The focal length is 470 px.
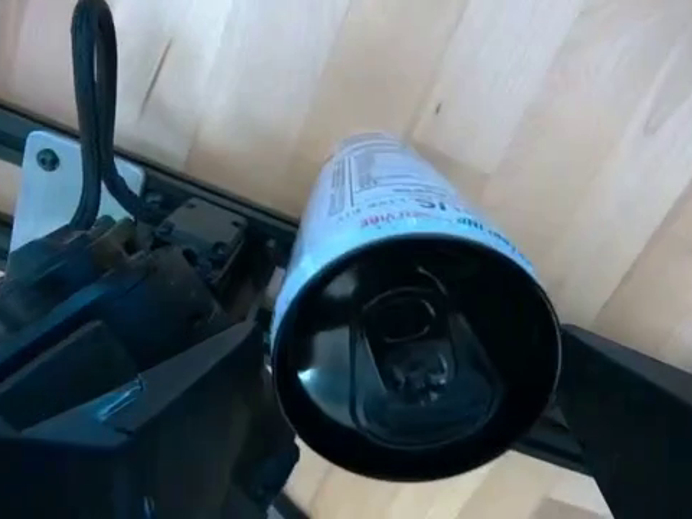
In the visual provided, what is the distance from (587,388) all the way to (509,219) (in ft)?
0.536

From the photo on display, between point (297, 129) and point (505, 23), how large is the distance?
0.342ft

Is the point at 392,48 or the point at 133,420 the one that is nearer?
the point at 133,420

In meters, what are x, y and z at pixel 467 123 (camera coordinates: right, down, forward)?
(0.058, -0.065, 0.222)

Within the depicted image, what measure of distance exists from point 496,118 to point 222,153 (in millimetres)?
132

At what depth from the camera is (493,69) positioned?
0.213m

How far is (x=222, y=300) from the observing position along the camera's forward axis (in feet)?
0.542

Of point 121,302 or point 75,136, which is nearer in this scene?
point 121,302

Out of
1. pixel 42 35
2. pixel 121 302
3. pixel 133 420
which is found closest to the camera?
pixel 133 420

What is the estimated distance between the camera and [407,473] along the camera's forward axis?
9.8 cm

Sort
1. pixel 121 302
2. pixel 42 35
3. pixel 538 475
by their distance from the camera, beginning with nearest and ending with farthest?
pixel 121 302 → pixel 42 35 → pixel 538 475

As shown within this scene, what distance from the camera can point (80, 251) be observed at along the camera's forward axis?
0.381ft

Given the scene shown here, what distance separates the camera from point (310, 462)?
29.6cm

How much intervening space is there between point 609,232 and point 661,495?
201mm

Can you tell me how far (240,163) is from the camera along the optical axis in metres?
0.228

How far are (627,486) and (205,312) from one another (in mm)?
94

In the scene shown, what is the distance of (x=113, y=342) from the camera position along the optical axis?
0.305ft

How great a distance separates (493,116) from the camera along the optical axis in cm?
22.1

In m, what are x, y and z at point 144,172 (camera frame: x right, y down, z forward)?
(-0.090, -0.039, 0.208)

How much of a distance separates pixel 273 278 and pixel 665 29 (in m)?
0.211

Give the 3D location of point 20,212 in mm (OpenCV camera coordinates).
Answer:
(-146, -21, 209)

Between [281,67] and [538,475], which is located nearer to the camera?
[281,67]

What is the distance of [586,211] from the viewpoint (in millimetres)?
239
